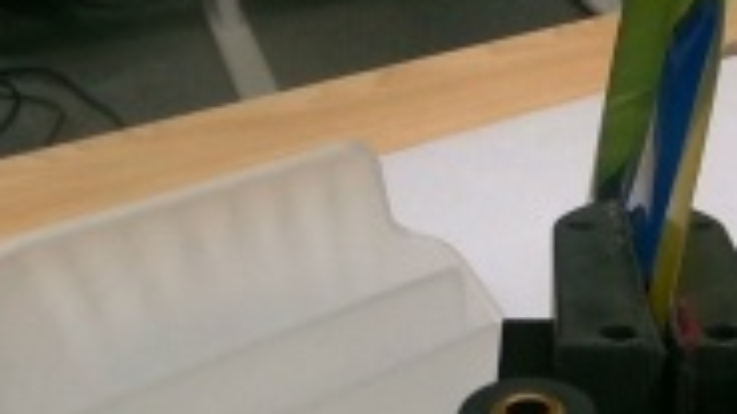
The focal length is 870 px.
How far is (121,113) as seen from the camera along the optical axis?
1571 mm

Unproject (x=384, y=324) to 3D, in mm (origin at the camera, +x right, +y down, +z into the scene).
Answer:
(6, 36, 271)

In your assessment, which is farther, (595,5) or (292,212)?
(595,5)

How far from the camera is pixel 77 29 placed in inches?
69.62

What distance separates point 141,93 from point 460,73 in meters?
1.208

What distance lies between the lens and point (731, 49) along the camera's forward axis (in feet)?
1.624

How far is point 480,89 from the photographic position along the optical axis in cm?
47.9

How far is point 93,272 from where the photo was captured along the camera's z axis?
0.259m

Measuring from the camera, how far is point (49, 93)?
1.637 metres

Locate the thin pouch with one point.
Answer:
(687, 73)

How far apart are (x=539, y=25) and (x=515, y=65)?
4.111 feet

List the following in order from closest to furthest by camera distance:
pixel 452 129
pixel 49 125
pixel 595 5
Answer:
pixel 452 129 < pixel 49 125 < pixel 595 5

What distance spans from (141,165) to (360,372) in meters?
0.218

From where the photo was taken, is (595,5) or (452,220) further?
(595,5)

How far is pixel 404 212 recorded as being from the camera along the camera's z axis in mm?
382

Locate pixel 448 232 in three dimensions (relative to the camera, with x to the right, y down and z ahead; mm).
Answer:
(35, 11, 371)

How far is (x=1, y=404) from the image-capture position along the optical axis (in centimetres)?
24.5

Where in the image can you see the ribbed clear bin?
(197, 348)

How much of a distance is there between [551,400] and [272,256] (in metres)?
0.212
